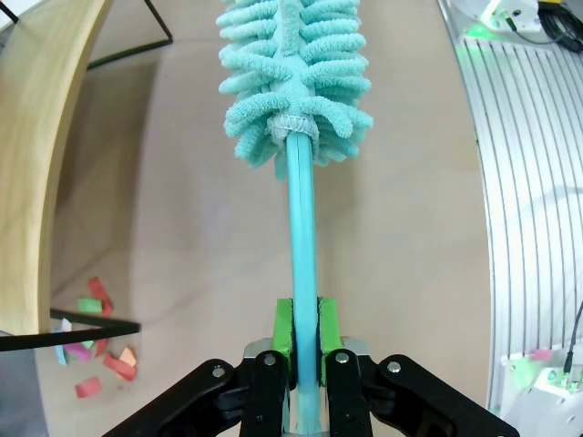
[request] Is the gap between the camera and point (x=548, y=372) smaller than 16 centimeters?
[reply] No
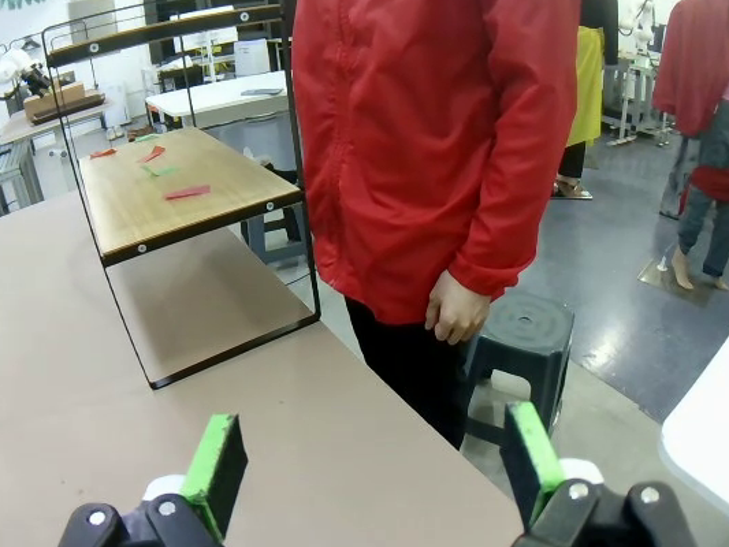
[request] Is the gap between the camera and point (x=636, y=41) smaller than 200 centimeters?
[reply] No
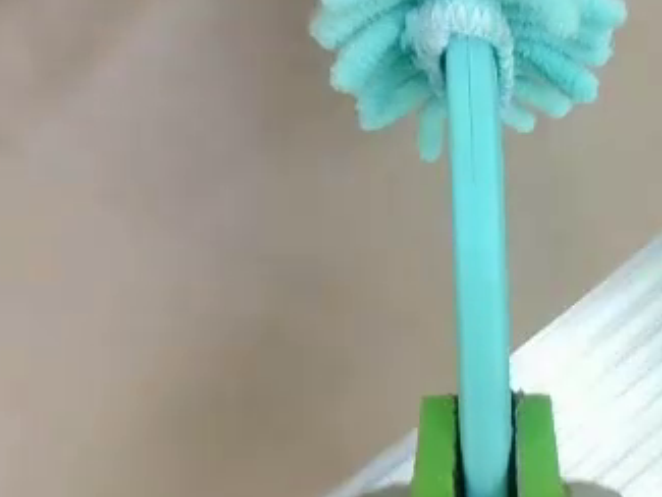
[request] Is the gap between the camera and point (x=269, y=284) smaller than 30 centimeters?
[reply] No
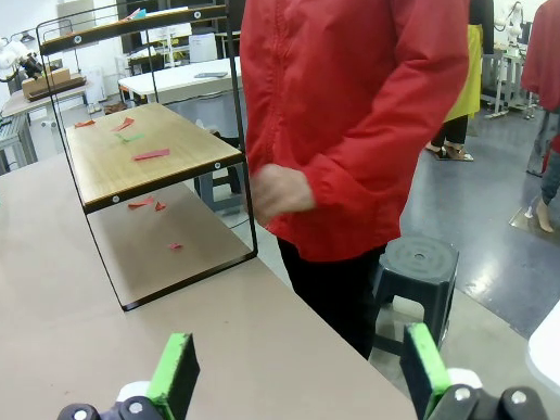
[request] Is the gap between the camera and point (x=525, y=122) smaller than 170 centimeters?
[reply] No
